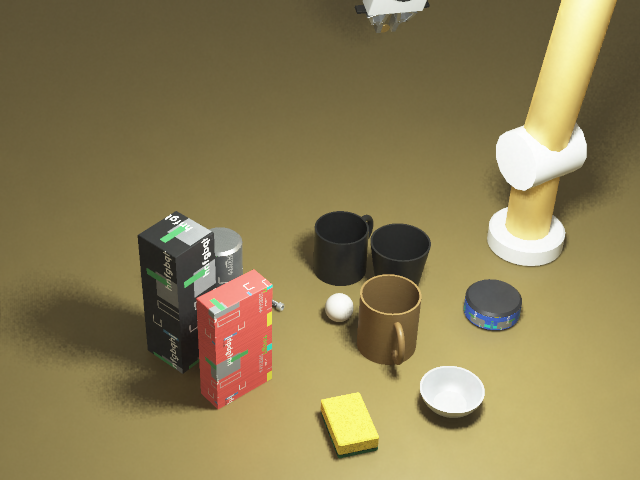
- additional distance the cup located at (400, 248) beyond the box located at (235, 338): 0.9 feet
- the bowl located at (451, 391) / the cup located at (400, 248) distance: 0.9 feet
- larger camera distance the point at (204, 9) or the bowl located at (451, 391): the point at (204, 9)
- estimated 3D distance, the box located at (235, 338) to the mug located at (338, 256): 0.9 feet
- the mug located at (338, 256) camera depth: 5.8 feet
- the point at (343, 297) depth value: 5.6 feet
